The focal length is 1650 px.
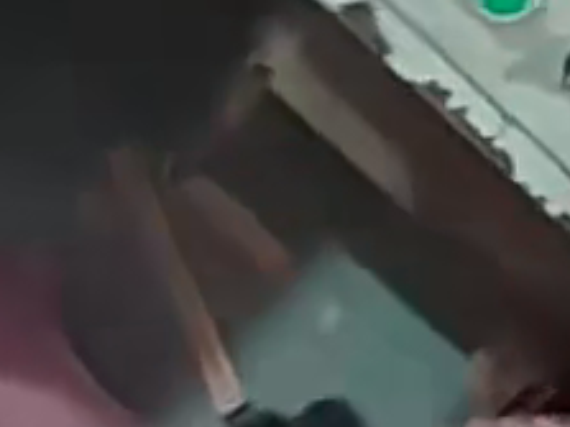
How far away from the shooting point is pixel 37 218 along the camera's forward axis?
60.02 inches

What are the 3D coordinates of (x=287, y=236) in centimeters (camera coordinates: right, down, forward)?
(0.3, 1.9, 140.6)

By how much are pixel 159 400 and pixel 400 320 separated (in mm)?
201

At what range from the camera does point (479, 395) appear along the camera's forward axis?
4.419 ft

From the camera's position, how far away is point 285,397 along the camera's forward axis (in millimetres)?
1375

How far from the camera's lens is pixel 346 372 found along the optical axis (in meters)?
1.35

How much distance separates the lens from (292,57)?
1.22m

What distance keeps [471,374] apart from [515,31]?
67.8 cm

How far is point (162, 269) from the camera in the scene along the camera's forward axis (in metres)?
1.33

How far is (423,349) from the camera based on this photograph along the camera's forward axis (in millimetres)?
1351

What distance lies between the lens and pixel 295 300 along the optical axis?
4.498ft

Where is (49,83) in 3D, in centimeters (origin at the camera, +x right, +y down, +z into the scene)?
(-20.2, -11.3, 146.3)

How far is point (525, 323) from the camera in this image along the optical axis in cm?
124.5

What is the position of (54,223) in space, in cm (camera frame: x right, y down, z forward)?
(-20.4, 0.9, 151.6)
